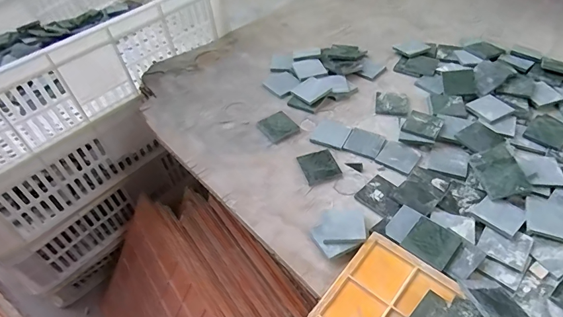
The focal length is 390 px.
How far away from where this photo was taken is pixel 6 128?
2.073ft

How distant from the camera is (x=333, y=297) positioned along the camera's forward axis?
1.309 feet

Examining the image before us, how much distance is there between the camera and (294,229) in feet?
1.501

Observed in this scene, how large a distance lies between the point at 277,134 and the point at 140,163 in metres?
0.355

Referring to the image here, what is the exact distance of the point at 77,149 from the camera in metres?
0.666

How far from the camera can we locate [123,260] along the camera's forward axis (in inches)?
31.68

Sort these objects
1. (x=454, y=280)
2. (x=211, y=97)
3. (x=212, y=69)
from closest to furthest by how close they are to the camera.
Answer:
(x=454, y=280), (x=211, y=97), (x=212, y=69)

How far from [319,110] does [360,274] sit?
27.2cm

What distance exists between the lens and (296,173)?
0.519 meters

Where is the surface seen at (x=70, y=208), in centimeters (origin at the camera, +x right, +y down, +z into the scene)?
(-38.5, 9.2, 71.5)

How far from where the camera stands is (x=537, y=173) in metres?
0.474

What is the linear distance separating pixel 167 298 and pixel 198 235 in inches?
5.57

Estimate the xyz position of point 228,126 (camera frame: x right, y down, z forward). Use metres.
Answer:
(-0.079, -0.048, 0.583)

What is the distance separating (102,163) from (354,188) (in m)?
0.479

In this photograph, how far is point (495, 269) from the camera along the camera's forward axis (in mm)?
404

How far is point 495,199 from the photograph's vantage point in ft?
1.482

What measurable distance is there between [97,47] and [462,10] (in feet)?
2.195

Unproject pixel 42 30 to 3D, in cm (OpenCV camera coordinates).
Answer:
(-44.7, -23.9, 73.9)

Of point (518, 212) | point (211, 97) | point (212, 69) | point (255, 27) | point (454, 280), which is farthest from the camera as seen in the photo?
point (255, 27)

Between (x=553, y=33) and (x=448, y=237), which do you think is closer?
(x=448, y=237)

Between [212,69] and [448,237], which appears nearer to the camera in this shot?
[448,237]

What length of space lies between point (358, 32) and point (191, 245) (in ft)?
1.634

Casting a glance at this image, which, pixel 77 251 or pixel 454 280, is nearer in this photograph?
pixel 454 280
